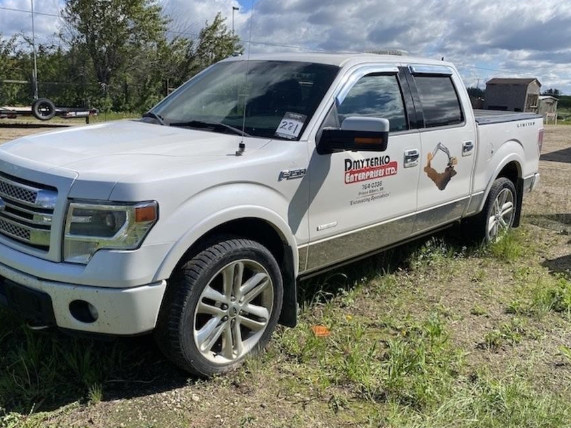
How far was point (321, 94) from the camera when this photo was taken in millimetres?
3772

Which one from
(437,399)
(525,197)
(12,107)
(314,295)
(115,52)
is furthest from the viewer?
(115,52)

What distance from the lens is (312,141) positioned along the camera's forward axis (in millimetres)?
3552

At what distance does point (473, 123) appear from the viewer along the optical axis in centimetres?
522

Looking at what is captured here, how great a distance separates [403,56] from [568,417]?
124 inches

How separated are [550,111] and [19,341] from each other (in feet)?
176

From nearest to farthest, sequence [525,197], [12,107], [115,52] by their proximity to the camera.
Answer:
1. [525,197]
2. [12,107]
3. [115,52]

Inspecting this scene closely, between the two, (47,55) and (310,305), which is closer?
(310,305)

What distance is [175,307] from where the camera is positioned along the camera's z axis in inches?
113

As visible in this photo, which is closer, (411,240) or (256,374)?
(256,374)

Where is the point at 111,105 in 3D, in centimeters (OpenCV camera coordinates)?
(-788, -492, 2514)

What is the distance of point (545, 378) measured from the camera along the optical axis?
343 cm

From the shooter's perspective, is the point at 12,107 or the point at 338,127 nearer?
the point at 338,127

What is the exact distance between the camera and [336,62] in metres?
4.03

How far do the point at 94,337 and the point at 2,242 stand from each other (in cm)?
78

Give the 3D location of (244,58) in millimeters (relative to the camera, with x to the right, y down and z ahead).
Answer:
(-334, -1253, 4527)

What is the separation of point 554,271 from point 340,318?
8.30 feet

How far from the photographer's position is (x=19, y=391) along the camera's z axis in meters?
2.93

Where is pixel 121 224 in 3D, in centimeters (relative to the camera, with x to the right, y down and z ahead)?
(-79, 5, 265)

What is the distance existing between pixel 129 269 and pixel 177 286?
316mm

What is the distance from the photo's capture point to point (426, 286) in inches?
195

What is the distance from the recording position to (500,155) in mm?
5726

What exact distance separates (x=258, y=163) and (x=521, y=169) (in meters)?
4.05
